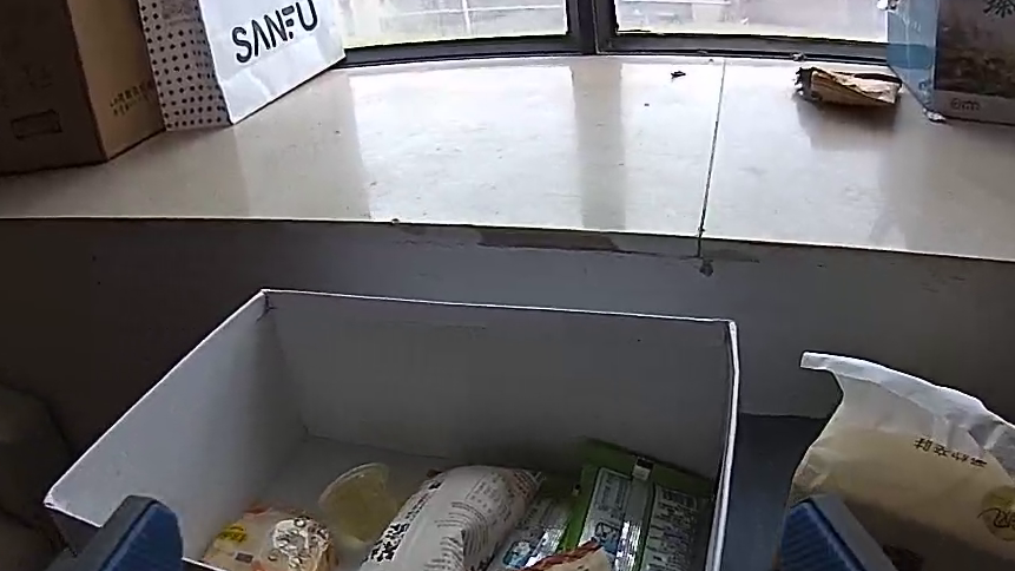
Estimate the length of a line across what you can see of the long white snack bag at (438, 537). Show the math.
Physical size ≈ 4.9 cm
Endpoints: (397, 515), (485, 563)
Size in pixels = √((485 − 397)² + (563 − 515)²) = 100 px
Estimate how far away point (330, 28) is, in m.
1.023
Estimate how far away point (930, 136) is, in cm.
53.9
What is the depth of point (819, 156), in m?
0.521
